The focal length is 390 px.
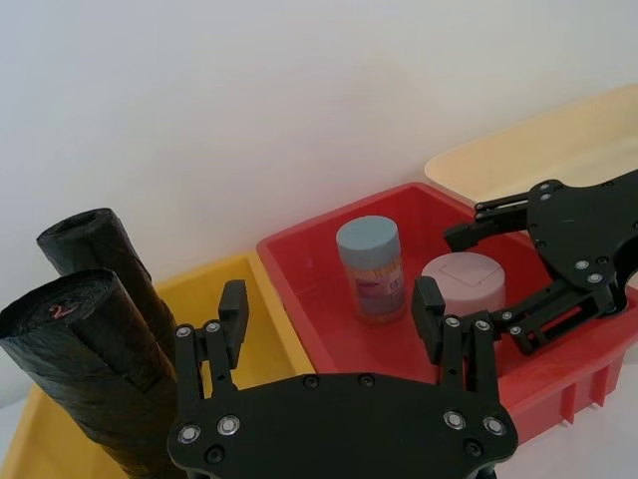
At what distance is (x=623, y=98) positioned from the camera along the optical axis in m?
0.50

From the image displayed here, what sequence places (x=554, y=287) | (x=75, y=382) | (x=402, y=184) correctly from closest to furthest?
(x=75, y=382) < (x=554, y=287) < (x=402, y=184)

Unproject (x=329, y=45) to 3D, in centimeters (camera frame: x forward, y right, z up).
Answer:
(35.9, 1.1, 18.0)

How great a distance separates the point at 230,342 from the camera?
0.15 m

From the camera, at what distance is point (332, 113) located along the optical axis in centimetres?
38.5

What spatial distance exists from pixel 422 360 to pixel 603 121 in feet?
1.42

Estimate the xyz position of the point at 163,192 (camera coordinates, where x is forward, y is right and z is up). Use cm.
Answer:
(34.1, -13.4, 4.3)

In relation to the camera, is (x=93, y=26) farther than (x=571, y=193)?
Yes

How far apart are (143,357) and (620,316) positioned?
242 millimetres

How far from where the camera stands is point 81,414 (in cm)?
16.5

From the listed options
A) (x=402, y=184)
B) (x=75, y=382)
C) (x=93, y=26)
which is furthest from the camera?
(x=402, y=184)

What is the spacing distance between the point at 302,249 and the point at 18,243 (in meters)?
0.23

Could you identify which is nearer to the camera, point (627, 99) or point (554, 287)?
point (554, 287)

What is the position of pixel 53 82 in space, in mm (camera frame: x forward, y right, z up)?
(281, -192, 115)

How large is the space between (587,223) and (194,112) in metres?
0.29

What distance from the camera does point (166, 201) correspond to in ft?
1.13

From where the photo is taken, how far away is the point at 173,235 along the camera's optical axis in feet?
1.17

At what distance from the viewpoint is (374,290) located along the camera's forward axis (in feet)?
1.05

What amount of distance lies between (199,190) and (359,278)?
0.535 ft

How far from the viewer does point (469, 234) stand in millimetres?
248

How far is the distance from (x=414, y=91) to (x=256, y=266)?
0.25m

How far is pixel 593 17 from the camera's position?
0.47 metres
